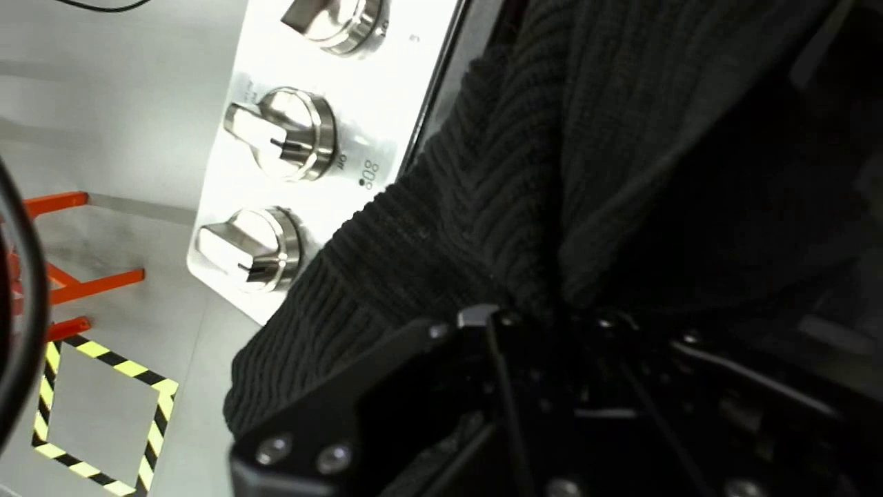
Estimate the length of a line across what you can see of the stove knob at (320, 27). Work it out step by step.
Physical size ≈ 4.0 cm
Endpoints: (291, 27), (373, 27)
Apparent size = 373 - 291 = 82 px
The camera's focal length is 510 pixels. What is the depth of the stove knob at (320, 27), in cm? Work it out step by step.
Depth = focal length * physical size / apparent size = 510 * 4.0 / 82 = 24.9 cm
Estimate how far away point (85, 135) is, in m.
1.471
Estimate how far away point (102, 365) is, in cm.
163.7
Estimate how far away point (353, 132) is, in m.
0.268
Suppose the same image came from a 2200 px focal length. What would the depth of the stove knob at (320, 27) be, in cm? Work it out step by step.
Depth = focal length * physical size / apparent size = 2200 * 4.0 / 82 = 107.3 cm
